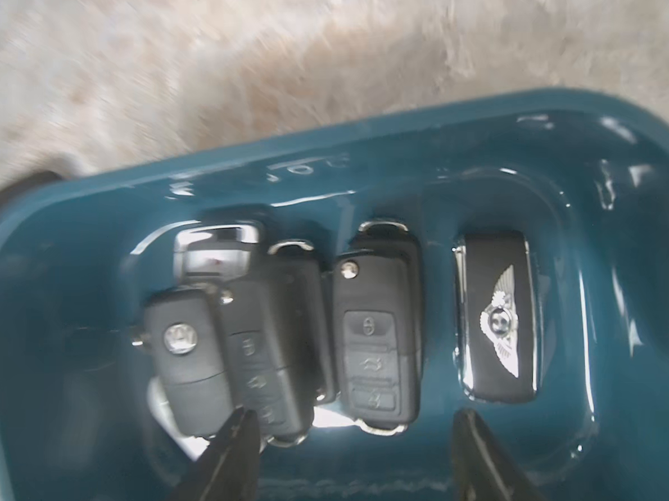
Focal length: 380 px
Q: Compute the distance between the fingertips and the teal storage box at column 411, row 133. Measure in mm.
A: The gap between the jaw tips and the teal storage box at column 411, row 133 is about 74mm.
